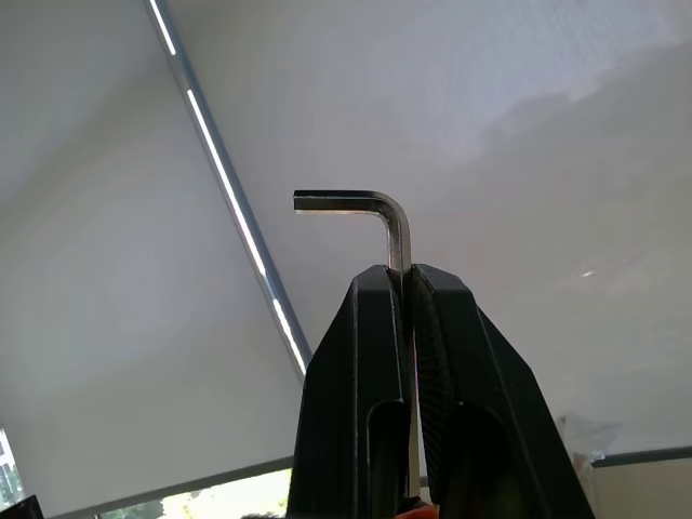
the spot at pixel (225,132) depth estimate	68.1 cm.
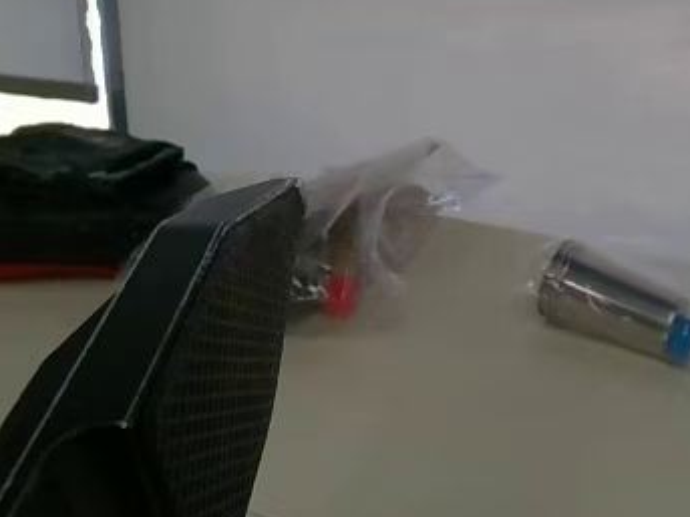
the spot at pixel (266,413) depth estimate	9.1 cm.
